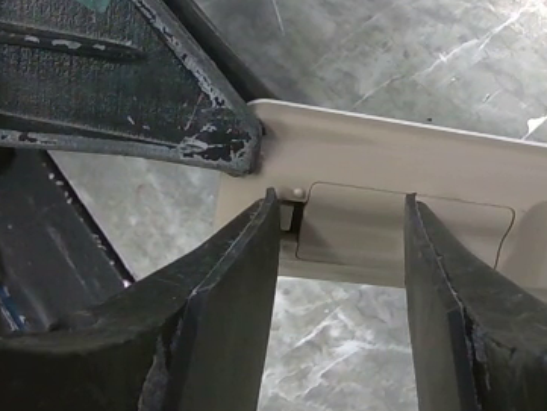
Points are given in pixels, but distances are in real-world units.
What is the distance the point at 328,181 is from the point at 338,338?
0.10 m

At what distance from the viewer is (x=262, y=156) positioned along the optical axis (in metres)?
0.15

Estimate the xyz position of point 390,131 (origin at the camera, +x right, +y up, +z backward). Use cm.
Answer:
(3.0, 1.9, -15.2)

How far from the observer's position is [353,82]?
22.6cm

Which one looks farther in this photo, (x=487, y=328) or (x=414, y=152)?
(x=414, y=152)

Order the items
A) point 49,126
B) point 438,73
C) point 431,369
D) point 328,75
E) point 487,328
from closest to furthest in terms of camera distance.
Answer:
point 487,328 → point 431,369 → point 49,126 → point 438,73 → point 328,75

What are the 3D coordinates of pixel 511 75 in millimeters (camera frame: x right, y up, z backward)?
(84, 46, -198)

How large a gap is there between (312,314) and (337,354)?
0.02 meters

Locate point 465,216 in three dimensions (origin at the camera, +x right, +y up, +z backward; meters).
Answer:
(0.051, -0.003, -0.153)

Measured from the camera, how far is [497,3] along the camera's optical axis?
0.20 meters

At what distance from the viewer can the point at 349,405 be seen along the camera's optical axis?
0.24m

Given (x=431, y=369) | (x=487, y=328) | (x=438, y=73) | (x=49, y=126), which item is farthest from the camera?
(x=438, y=73)

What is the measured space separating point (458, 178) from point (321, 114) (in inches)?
1.55

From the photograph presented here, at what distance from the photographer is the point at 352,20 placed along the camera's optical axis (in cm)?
22.4

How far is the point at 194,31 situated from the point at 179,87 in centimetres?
1.6

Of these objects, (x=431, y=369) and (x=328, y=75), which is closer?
(x=431, y=369)

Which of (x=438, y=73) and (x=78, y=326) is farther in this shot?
(x=438, y=73)

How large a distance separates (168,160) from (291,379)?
13.2cm

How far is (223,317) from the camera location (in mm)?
98

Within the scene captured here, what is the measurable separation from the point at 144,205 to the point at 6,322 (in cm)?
9.7

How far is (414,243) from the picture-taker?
0.12 metres

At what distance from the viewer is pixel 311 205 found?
0.504 feet

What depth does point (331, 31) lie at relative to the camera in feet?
0.75
